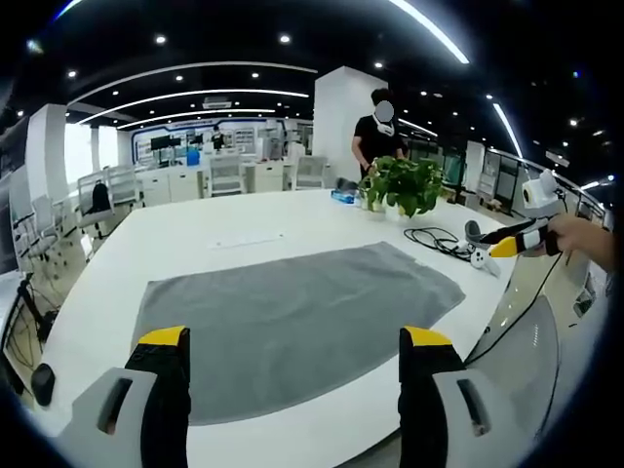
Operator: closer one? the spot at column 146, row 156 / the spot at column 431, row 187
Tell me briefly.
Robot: Closer: the spot at column 431, row 187
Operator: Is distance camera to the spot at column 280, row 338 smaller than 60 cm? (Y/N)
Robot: Y
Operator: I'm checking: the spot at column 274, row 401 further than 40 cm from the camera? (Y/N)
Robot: N
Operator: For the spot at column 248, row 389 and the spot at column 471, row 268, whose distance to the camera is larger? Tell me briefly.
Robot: The spot at column 471, row 268 is the farther one.
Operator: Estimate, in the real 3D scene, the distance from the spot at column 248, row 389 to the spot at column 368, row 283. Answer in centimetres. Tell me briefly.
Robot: 34.2 cm or so.
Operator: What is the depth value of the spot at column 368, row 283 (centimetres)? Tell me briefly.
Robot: The spot at column 368, row 283 sits about 45.4 cm away.
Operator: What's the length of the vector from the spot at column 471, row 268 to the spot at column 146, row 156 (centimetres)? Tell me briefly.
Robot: The distance is about 787.3 cm.
